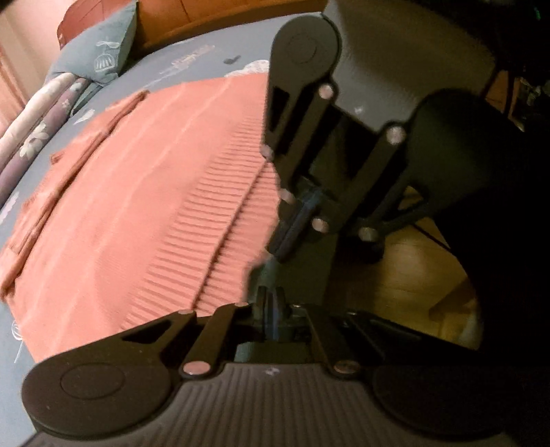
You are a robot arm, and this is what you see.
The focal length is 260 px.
<question>Which is farther away in this picture, the wooden headboard near x=206, y=18 or pixel x=277, y=195?</question>
<answer>wooden headboard near x=206, y=18</answer>
<question>Give me the range from the camera to pixel x=85, y=82. (in cm) Leave out the unit.</question>
<answer>75.0</answer>
<question>Distance to the coral knit sweater near x=144, y=193 exceeds distance to pixel x=85, y=276 by how much in cm? Leave out the unit.</question>
<answer>4.1</answer>
<question>Let me know the depth of the blue-grey bed sheet near x=213, y=51. (in cm) Leave out the unit.</question>
<answer>53.7</answer>
